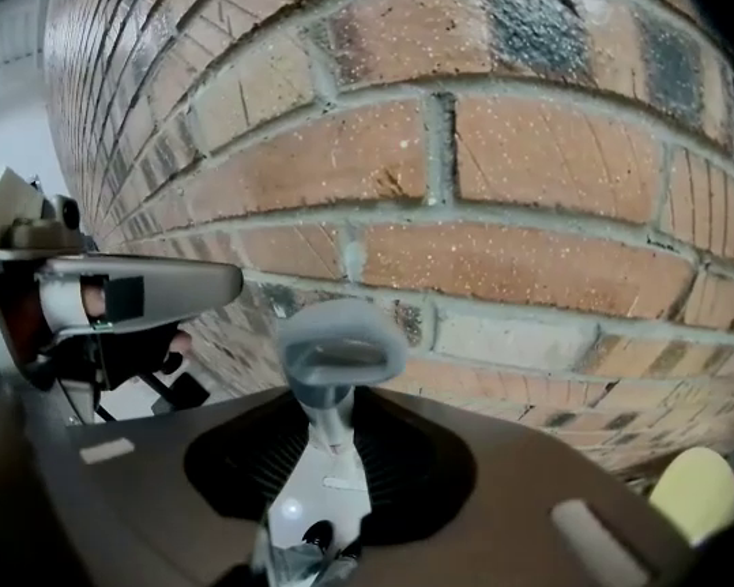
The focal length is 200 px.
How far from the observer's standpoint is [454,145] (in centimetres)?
7.8

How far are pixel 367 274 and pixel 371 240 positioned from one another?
0.086 ft

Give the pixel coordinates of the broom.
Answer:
[341, 349]

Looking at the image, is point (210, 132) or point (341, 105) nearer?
point (341, 105)

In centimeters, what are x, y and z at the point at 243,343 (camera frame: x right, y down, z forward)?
(-23.5, 9.9, 34.6)

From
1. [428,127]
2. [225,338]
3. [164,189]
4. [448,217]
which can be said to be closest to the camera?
[428,127]

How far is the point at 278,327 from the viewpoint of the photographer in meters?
0.242

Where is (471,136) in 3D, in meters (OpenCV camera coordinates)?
(0.048, -0.068, 0.073)

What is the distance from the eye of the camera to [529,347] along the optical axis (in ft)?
0.428

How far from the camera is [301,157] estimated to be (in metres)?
0.103

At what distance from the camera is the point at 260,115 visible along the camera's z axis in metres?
0.091

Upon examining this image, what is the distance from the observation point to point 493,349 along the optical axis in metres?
0.143

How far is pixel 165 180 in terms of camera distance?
0.150 m

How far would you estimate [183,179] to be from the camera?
0.142 meters

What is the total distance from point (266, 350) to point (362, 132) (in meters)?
0.332

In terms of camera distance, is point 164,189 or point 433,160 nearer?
point 433,160

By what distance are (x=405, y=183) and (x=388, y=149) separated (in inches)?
0.74

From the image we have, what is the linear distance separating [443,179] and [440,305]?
7.9cm
